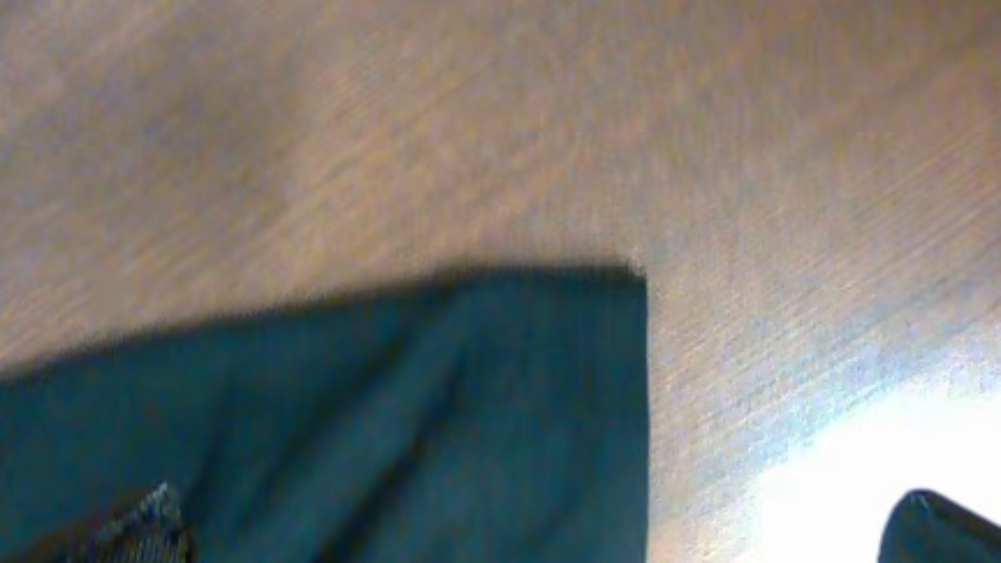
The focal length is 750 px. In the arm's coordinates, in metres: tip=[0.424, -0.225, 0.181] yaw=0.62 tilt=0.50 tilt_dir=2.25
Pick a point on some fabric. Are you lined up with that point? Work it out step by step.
Fabric: at (392, 436)
Where the gripper would land: (551, 380)
Offset right in the image ≈ -0.060 m
Offset up in the image ≈ -0.021 m
Image right, in the arm's axes = (cos(yaw), sin(yaw)) = (cos(0.62), sin(0.62)) = (0.814, 0.581)
Image up, in the arm's axes = (-sin(yaw), cos(yaw)) = (-0.581, 0.814)
Move = offset right × image right + offset up × image up = -0.060 × (0.814, 0.581) + (-0.021) × (-0.581, 0.814) = (-0.037, -0.052) m
New position = tip + move = (0.424, -0.225) + (-0.037, -0.052) = (0.387, -0.277) m
Distance to move = √((-0.037)² + (-0.052)²) = 0.064 m
Lined up (within 0.02 m)? 0.064 ≥ 0.02, so no
